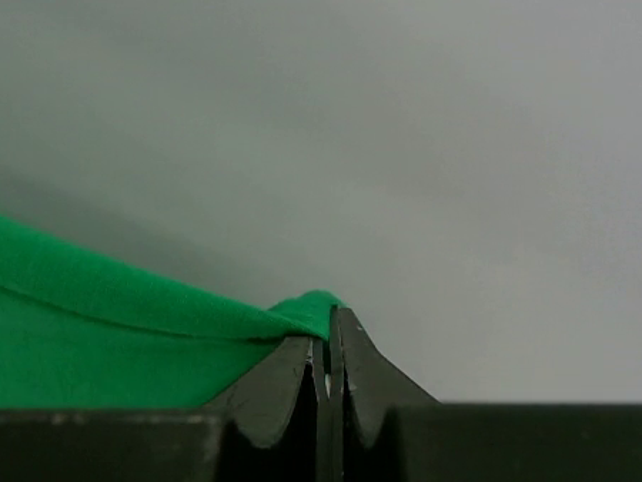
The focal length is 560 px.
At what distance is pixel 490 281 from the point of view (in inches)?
13.75

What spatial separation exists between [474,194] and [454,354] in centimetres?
11.9

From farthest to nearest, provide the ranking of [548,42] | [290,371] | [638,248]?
[638,248]
[548,42]
[290,371]

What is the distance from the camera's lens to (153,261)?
0.384 m

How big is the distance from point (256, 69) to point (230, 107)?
0.091 ft

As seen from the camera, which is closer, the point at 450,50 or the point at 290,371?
the point at 290,371

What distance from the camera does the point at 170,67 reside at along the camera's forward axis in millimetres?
316

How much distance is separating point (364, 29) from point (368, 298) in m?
0.169

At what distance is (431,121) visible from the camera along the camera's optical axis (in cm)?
30.6

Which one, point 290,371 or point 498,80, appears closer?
point 290,371

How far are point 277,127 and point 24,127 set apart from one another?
0.163m

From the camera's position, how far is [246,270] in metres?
0.375

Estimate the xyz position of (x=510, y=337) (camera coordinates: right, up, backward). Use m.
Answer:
(0.124, -0.063, -0.367)

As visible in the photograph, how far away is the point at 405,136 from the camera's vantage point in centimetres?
31.2

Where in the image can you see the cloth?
[32, 320]

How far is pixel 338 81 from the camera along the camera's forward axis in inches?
11.96

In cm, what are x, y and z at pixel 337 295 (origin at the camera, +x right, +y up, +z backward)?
(1.1, -3.6, -37.3)

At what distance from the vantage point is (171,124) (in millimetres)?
333
